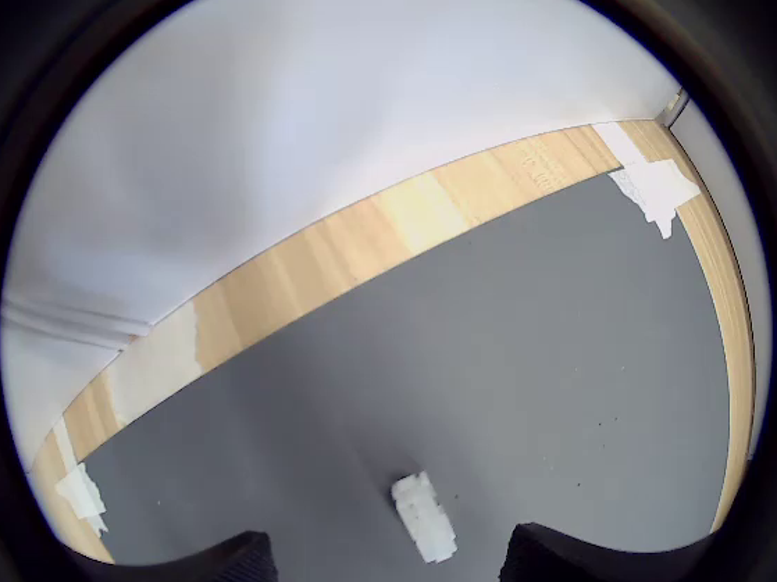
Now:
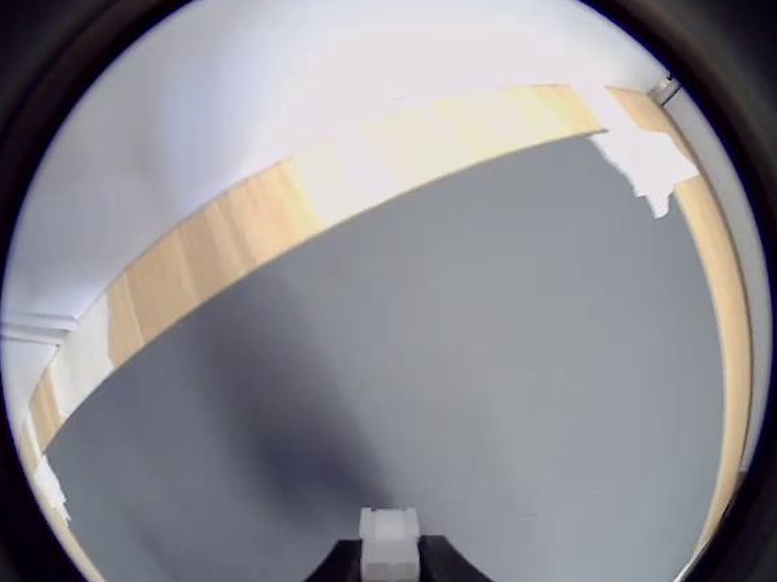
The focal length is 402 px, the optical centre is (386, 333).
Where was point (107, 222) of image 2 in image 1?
[214, 233]
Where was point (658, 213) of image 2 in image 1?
[664, 235]
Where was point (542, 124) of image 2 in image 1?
[572, 166]
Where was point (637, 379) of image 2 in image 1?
[649, 372]
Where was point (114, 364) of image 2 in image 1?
[203, 368]
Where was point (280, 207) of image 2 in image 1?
[374, 235]
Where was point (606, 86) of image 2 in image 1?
[620, 122]
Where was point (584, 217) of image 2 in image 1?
[605, 244]
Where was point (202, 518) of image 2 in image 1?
[292, 506]
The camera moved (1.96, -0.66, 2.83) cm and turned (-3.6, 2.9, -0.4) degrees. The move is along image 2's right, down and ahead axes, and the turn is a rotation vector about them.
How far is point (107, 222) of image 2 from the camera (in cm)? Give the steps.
In image 1: (214, 233)
Lens distortion: too large to triangulate
Depth: about 7.1 cm
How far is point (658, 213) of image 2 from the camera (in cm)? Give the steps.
In image 1: (664, 235)
Lens distortion: too large to triangulate
Depth: about 11.1 cm
